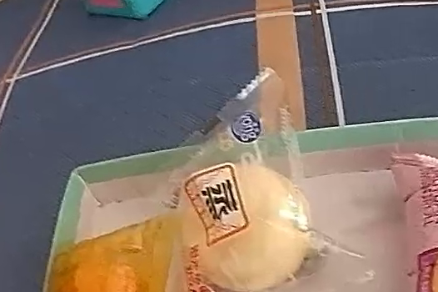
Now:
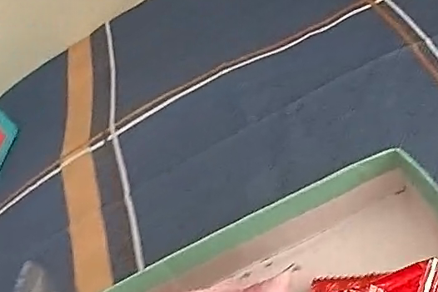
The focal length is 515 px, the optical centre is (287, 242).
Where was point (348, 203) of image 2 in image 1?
out of view
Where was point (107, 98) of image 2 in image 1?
out of view
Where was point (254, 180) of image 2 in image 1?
out of view
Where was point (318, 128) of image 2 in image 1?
out of view
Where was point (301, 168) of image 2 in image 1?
out of view
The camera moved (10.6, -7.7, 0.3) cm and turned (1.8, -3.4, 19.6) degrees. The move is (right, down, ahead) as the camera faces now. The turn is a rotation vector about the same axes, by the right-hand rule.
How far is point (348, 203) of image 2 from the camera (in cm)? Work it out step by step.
In image 1: out of view, so can't triangulate
Depth ≈ 23.4 cm
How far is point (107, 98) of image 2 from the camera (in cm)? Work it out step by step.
In image 1: out of view, so can't triangulate
Depth ≈ 36.0 cm
